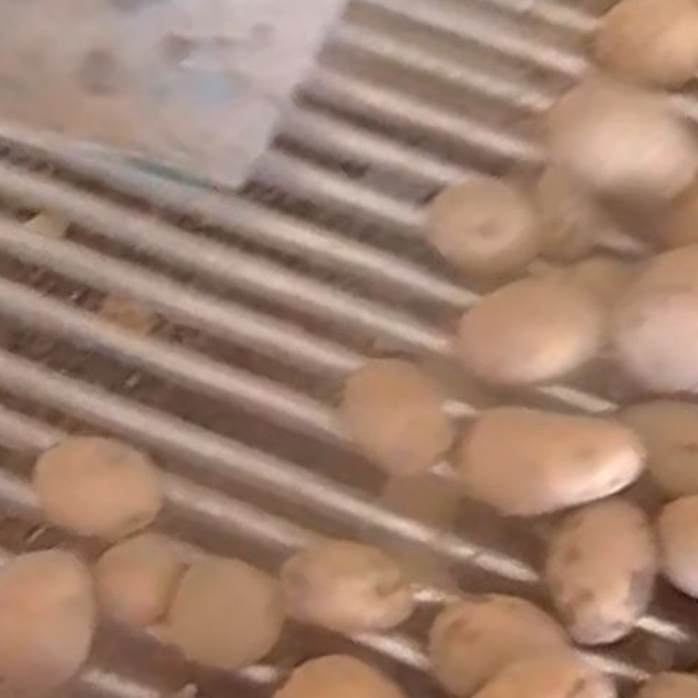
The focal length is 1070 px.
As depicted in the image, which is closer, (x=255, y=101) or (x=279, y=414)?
(x=255, y=101)

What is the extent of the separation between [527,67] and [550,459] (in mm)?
279

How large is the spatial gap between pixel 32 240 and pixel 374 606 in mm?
291

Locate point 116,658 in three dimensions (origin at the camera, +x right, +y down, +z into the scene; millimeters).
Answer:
(-121, 161, 546)

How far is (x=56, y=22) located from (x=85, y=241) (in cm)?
16.1

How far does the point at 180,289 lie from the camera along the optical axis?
622 millimetres

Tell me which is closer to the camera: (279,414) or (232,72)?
(232,72)

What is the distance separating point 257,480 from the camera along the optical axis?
0.588 m

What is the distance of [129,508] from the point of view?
538mm

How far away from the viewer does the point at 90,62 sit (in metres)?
0.502

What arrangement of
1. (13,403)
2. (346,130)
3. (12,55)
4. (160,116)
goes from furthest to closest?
1. (346,130)
2. (13,403)
3. (160,116)
4. (12,55)

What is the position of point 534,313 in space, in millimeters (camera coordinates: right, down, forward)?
(99, -19, 583)

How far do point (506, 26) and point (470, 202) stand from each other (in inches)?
6.41

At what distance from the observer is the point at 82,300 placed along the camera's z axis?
0.616 metres

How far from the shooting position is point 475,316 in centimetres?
60.5

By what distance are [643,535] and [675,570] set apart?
2.2 centimetres

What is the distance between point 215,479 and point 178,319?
0.099 m

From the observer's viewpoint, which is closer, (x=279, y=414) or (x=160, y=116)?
(x=160, y=116)

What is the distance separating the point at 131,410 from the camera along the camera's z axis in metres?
0.596

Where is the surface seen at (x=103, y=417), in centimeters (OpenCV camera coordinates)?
(-13.7, 3.8, 58.6)

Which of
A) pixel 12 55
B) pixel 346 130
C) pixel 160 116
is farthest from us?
pixel 346 130

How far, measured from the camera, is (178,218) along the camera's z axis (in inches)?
24.70

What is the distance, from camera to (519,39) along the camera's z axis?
2.296ft
